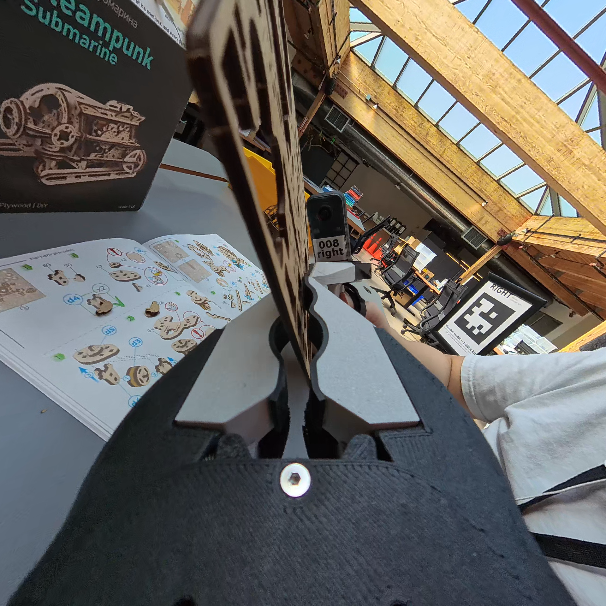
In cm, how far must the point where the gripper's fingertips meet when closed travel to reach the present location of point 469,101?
496.2

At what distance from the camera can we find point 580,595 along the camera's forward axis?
0.19m

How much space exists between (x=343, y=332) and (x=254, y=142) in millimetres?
3855

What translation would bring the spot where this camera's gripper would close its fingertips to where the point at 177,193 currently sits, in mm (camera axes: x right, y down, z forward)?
(-212, -171, 277)

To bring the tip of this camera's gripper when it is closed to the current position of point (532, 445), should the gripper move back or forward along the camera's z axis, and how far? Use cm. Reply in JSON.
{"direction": "forward", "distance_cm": 12.4}

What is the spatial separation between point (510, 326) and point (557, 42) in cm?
467.0

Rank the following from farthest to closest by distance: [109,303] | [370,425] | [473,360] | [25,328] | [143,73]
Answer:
[473,360]
[143,73]
[109,303]
[25,328]
[370,425]

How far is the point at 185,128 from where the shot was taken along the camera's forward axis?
293.1 centimetres

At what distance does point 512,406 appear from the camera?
13.03 inches

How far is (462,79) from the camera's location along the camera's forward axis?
3442 mm

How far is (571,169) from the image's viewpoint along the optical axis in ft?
11.53

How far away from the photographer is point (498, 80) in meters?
3.38

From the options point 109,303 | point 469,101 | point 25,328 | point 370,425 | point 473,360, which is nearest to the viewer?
point 370,425

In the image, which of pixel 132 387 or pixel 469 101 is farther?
pixel 469 101

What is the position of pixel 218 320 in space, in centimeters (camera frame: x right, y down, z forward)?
(-7.9, 1.7, 23.9)

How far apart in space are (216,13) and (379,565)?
8.8 cm

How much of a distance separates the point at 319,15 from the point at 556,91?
4182 millimetres

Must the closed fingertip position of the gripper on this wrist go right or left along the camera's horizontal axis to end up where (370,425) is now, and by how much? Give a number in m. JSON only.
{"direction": "right", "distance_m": 0.017}

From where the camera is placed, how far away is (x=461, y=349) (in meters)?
0.91

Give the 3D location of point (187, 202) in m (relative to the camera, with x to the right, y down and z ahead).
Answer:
(-0.196, -0.170, 0.429)

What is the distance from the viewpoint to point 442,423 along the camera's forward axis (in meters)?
0.06

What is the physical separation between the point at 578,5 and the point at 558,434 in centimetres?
624.1

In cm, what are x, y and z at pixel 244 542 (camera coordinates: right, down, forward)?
(-1.0, 4.0, 4.3)

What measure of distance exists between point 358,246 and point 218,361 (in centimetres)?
345.4

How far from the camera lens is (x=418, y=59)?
3539 millimetres

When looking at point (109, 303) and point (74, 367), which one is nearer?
point (74, 367)

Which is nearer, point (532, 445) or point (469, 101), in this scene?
point (532, 445)
